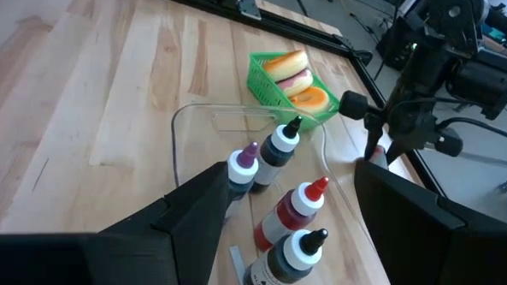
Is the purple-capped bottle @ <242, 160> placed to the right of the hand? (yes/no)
no
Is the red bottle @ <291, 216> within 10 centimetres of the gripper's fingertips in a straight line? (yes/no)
no
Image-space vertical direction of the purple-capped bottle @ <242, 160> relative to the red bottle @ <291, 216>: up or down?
up
